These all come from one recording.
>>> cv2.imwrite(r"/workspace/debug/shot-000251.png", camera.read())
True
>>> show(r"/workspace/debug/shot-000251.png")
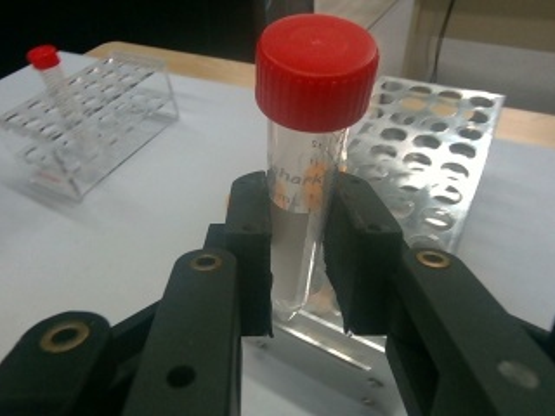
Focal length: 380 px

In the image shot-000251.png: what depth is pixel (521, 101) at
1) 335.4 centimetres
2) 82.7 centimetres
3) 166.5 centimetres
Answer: 3
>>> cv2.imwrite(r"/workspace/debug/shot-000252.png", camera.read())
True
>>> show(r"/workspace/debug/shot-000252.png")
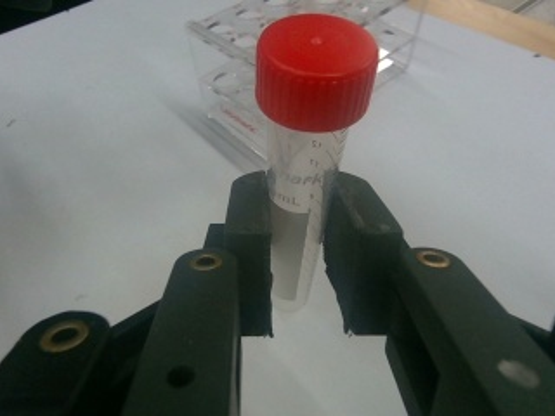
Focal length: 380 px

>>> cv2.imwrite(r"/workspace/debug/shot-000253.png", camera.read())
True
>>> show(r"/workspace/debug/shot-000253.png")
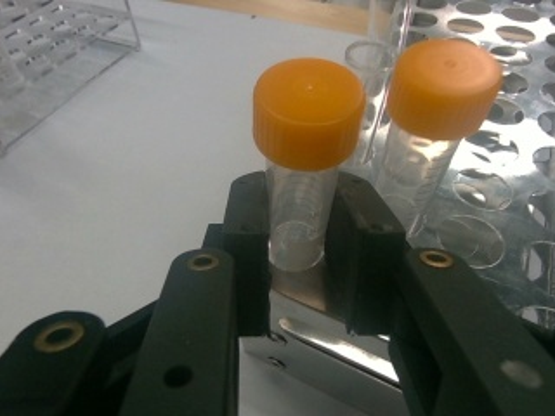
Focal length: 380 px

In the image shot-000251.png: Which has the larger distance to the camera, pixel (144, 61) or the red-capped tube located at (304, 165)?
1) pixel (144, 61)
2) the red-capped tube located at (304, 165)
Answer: 1
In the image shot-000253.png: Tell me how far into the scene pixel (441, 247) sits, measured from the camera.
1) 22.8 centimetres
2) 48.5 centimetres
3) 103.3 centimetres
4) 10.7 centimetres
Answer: 4
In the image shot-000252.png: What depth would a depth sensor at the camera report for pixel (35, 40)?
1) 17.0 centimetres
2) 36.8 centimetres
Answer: 2
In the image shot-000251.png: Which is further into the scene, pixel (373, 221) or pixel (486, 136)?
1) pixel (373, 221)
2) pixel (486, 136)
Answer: 2
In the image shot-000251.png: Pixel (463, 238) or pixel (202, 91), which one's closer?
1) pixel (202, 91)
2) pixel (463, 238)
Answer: 2
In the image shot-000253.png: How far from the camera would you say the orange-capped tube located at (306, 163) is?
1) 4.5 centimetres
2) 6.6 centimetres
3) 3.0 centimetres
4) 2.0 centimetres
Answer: 2
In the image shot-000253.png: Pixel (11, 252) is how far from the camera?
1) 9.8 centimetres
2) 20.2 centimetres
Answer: 2
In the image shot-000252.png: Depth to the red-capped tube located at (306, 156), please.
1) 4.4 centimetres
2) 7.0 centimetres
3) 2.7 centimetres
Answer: 2
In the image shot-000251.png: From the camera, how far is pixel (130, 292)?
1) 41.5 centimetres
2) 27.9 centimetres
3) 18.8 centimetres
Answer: 2
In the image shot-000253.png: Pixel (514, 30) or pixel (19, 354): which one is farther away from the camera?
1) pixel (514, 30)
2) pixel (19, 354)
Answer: 1
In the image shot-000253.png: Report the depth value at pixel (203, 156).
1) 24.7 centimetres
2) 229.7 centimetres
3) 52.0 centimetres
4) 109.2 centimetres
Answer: 1
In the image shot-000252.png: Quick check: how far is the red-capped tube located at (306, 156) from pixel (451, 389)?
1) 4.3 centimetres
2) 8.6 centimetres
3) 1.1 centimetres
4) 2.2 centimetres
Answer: 1
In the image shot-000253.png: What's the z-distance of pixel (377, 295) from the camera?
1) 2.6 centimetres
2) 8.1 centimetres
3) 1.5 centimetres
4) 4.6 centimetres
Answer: 2
